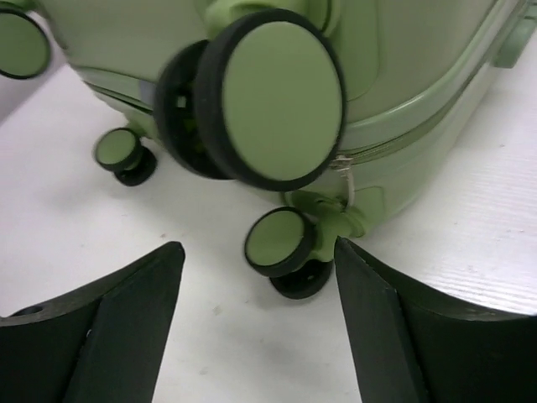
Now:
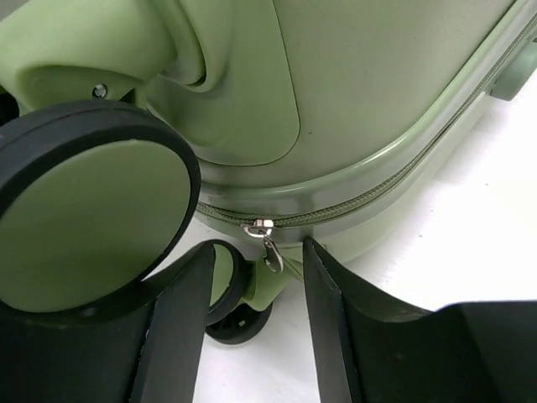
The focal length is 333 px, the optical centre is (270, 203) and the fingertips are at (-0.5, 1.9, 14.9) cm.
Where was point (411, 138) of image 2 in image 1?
[447, 81]
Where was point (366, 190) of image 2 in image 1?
[418, 123]
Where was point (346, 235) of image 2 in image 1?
[400, 174]
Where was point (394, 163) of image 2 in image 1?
[437, 99]
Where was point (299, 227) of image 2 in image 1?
[369, 162]
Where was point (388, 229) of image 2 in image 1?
[427, 178]
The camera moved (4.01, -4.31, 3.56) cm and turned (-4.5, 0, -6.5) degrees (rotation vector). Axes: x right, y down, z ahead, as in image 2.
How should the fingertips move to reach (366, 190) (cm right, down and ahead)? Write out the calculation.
Same point in image 1: (418, 123)
Lens distortion: small
Corrected for the turn = (418, 123) rotated by (4.5, 0, 6.5) degrees = (431, 113)
Disparity in y = 113 - 190 = -77 px
Pixels from centre = 113 - 203 = -90 px
Depth = (focal length * move down - pixels from centre * move ahead) / disparity = (333 * (-4.31) - (-90) * 3.56) / (-77) = (-1435.23 - (-320.4)) / (-77) = -1114.83 / (-77) = 14.5 cm
Right of the camera = (x - centre x) * depth / focal length = (366 - 270) * 14.5 / 333 = 4.2 cm
Down from the camera = (y - centre y) * depth / focal length = (190 - 203) * 14.5 / 333 = -0.6 cm
Offset = (right, down, depth) - fingertips = (4.2, -0.6, 14.5) - (-0.5, 1.9, 14.9) = (4.7, -2.5, -0.4) cm
Would closing now pinch that exact spot? no
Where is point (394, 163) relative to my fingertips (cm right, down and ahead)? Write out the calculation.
Same point in image 1: (437, 99)
Lens distortion: small
Corrected for the turn = (437, 99) rotated by (4.5, 0, 6.5) degrees = (454, 90)
Disparity in y = 90 - 163 = -73 px
Pixels from centre = 90 - 203 = -113 px
Depth = (focal length * move down - pixels from centre * move ahead) / disparity = (333 * (-4.31) - (-113) * 3.56) / (-73) = (-1435.23 - (-402.28)) / (-73) = -1032.95 / (-73) = 14.2 cm
Right of the camera = (x - centre x) * depth / focal length = (394 - 270) * 14.2 / 333 = 5.3 cm
Down from the camera = (y - centre y) * depth / focal length = (163 - 203) * 14.2 / 333 = -1.7 cm
Offset = (right, down, depth) - fingertips = (5.3, -1.7, 14.2) - (-0.5, 1.9, 14.9) = (5.8, -3.6, -0.7) cm
Would closing now pinch that exact spot? no
